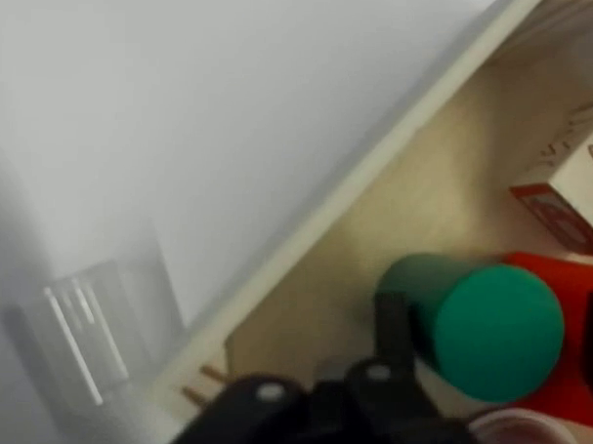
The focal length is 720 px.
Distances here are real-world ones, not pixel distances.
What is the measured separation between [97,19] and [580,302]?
14.7 centimetres

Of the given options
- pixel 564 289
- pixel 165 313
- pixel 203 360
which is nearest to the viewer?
pixel 203 360

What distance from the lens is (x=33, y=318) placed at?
0.184 m

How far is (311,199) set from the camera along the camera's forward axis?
0.680ft

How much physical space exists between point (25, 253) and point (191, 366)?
3.19 inches

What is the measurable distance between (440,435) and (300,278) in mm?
109

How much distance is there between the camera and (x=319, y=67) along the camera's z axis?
0.209 meters

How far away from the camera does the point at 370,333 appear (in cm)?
20.5

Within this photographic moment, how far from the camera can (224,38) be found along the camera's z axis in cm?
20.7

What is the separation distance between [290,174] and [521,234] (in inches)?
2.79

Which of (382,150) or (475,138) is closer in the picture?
(382,150)

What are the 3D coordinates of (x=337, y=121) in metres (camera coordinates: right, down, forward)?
(0.012, -0.029, 0.209)

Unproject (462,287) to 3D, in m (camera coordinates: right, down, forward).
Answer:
(0.037, 0.014, 0.155)

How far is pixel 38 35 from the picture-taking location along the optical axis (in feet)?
0.664

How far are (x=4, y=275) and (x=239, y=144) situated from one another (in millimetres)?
72

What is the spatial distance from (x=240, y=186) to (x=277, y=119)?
22mm

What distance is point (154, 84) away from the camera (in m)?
0.205

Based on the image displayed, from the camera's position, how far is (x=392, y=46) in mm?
211

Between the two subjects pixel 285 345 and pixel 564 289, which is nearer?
pixel 564 289

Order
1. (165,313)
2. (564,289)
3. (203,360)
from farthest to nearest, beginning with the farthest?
(165,313) → (564,289) → (203,360)

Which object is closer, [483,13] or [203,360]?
[203,360]

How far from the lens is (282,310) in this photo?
203 mm

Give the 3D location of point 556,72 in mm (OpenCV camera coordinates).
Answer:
(74, -43, 201)
